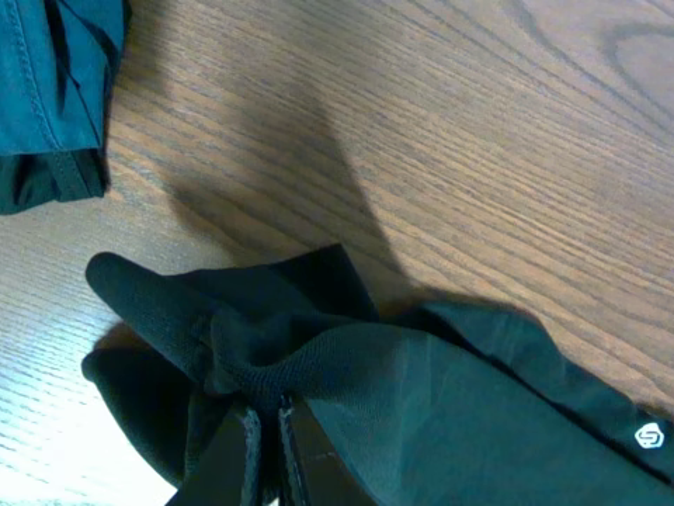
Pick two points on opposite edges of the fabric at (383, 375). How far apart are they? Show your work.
True span ≈ 36.8 cm
Opposite edges: (83, 365), (605, 384)
Apparent span = √((605 - 83)² + (384 - 365)²) = 522 px
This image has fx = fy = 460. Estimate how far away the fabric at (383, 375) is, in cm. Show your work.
Depth = focal length × true span / apparent span = 460 × 36.8 / 522 = 32.4 cm
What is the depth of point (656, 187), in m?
0.355
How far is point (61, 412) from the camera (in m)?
0.281
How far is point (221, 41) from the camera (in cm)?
30.0
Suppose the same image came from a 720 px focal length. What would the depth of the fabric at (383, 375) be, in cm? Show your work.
Depth = focal length × true span / apparent span = 720 × 36.8 / 522 = 50.8 cm
